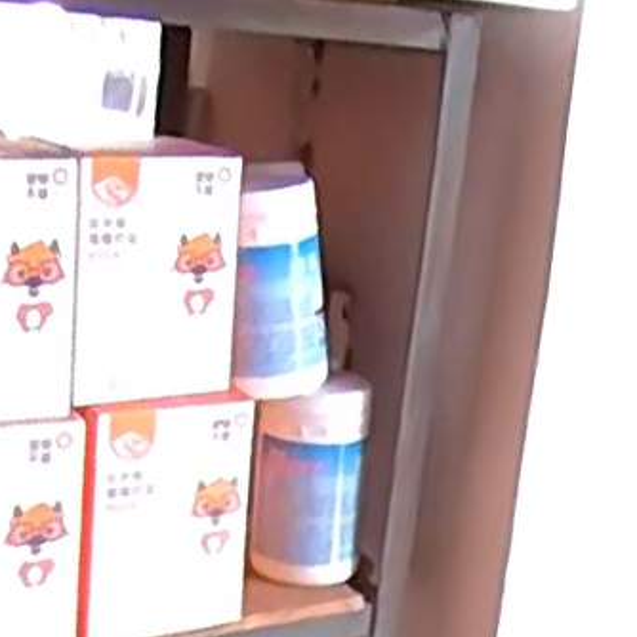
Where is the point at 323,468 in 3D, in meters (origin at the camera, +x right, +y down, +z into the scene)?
(0.004, 0.119, 1.019)

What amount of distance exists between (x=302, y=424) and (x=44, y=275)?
268 millimetres

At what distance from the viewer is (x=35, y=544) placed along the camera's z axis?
0.853 metres

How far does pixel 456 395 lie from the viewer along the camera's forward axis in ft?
3.432

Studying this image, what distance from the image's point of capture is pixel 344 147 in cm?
122.6

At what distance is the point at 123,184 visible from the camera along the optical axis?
84.2 cm

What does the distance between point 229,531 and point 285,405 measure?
0.368 feet

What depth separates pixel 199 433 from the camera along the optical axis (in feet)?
2.988

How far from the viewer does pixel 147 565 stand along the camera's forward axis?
904 mm

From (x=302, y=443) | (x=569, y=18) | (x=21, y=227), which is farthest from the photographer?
(x=302, y=443)

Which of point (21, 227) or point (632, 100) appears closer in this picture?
point (21, 227)

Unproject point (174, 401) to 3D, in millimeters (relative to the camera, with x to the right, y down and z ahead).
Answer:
(-100, 58, 897)

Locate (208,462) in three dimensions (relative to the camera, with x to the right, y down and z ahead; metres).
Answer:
(-0.077, 0.102, 0.916)

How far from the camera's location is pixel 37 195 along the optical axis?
0.796m

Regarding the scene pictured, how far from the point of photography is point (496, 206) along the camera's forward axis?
3.229ft

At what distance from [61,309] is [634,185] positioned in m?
0.457

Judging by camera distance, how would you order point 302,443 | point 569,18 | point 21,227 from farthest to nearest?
point 302,443 > point 569,18 > point 21,227

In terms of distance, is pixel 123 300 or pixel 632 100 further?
pixel 632 100

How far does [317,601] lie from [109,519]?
0.707ft

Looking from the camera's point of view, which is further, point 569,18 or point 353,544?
point 353,544

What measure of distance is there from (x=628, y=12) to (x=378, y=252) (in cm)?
36.8

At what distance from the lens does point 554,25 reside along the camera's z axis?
0.926 m

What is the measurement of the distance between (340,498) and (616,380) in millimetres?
252
